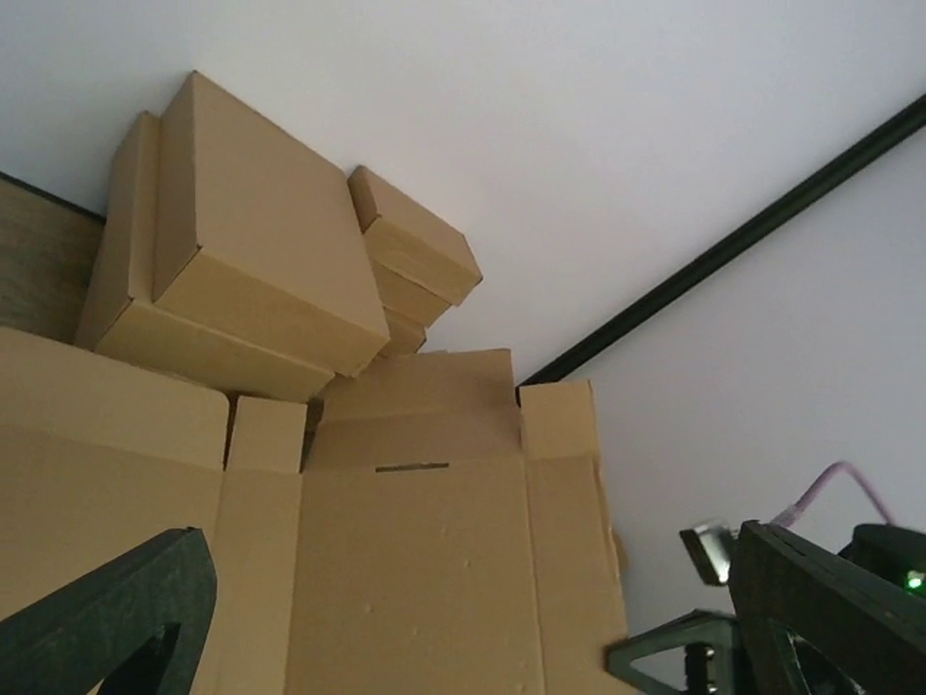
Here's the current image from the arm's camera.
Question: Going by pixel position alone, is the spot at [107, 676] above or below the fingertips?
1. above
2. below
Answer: 2

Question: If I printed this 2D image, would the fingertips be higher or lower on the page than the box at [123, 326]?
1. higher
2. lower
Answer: 2

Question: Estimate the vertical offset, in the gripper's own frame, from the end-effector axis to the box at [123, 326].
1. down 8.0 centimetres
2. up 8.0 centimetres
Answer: 1

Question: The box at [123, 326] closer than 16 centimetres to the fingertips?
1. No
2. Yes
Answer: 1

